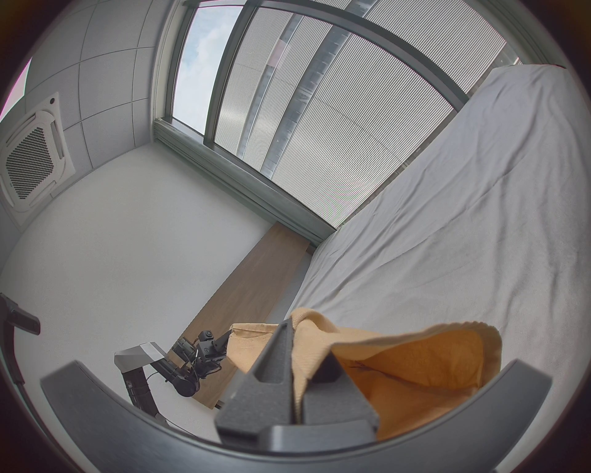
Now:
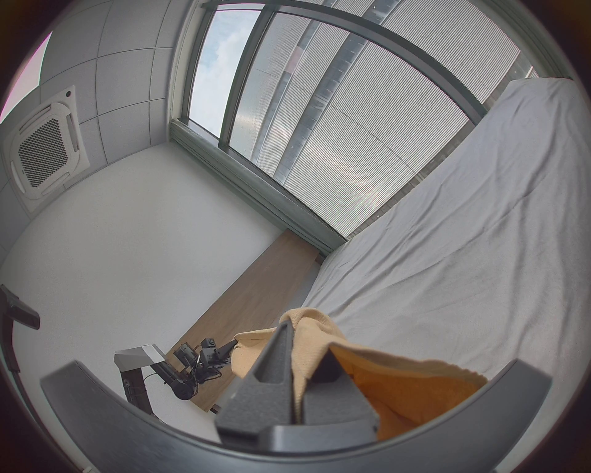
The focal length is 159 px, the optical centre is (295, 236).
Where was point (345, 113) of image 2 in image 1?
[329, 105]
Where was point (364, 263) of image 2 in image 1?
[354, 248]
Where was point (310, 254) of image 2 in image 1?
[301, 245]
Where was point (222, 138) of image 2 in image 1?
[207, 135]
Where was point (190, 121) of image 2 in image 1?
[174, 120]
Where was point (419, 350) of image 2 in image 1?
[411, 324]
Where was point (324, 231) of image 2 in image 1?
[314, 221]
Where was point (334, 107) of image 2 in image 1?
[318, 99]
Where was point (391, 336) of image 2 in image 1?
[383, 313]
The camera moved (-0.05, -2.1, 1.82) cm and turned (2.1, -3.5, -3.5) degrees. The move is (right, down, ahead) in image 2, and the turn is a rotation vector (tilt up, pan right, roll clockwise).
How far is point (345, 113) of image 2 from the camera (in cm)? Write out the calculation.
Same point in image 1: (329, 105)
Lens distortion: too large to triangulate
Estimated depth ≈ 90.1 cm
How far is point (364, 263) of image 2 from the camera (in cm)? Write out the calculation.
Same point in image 1: (354, 248)
Lens distortion: small
Without the rotation = (354, 248) rotated by (-2.1, 3.5, 3.5) degrees = (365, 258)
Parallax in y = 258 - 263 = -5 px, too small to triangulate
Estimated depth ≈ 77.0 cm
